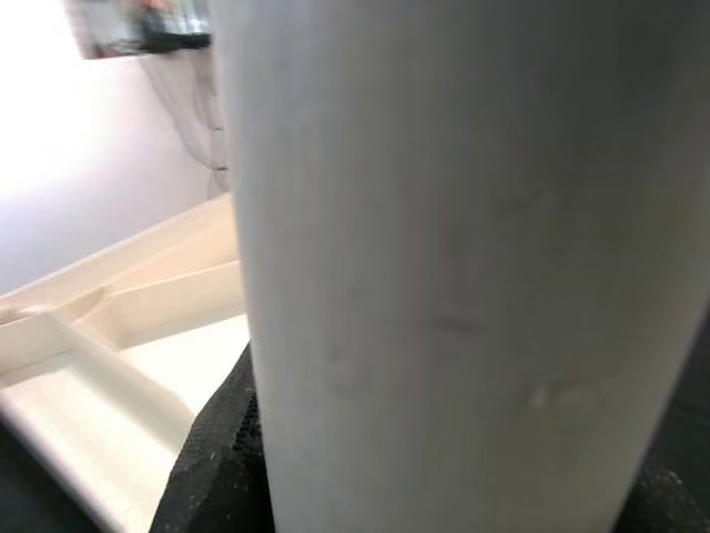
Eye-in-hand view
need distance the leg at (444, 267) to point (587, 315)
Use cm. ~1.7 cm
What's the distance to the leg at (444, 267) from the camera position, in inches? It's about 1.8 in away.
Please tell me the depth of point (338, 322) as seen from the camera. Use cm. It's about 5.0 cm away.
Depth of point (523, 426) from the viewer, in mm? Around 53 mm.
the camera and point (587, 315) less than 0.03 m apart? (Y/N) N
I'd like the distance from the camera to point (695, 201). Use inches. 1.7 in or so.
